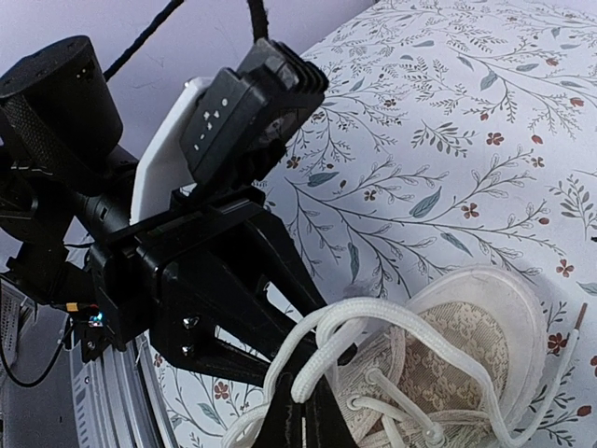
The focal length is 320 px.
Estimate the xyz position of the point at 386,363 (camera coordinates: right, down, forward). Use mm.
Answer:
(42, 68, 139)

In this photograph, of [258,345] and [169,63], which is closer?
[258,345]

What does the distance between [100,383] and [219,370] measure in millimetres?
290

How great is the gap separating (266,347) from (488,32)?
445 millimetres

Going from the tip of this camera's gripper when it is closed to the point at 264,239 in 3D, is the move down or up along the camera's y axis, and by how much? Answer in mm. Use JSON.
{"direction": "up", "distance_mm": 44}

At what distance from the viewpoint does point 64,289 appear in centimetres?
33.3

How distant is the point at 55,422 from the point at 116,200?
411mm

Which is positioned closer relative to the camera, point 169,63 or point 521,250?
point 521,250

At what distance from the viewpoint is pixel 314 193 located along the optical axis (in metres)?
0.302

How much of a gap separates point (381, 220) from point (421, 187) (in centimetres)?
4.4

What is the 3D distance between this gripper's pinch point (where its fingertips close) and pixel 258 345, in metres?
0.027

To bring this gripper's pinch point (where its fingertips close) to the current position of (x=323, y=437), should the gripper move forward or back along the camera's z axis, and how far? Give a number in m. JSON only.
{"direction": "back", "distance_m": 0.034}

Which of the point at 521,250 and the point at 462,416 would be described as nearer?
the point at 462,416

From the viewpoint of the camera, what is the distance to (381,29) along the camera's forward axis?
1.440 ft

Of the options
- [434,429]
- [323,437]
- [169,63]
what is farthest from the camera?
[169,63]

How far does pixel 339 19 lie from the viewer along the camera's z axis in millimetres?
576

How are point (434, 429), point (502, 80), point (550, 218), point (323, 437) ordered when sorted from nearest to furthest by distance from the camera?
point (323, 437), point (434, 429), point (550, 218), point (502, 80)

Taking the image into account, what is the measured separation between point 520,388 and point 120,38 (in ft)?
2.046

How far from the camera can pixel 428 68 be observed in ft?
1.076

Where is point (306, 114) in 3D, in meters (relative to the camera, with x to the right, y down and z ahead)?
(0.002, -0.038, 0.109)

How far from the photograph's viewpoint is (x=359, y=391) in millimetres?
136

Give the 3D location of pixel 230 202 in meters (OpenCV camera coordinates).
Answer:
(-0.035, -0.010, 0.159)

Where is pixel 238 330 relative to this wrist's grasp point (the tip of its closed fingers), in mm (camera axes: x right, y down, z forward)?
(-24, -12, 18)

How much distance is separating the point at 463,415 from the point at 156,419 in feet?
0.865

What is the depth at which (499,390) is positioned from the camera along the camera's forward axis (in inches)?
4.25

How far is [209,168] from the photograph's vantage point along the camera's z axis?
0.100 metres

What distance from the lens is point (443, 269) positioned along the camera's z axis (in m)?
0.202
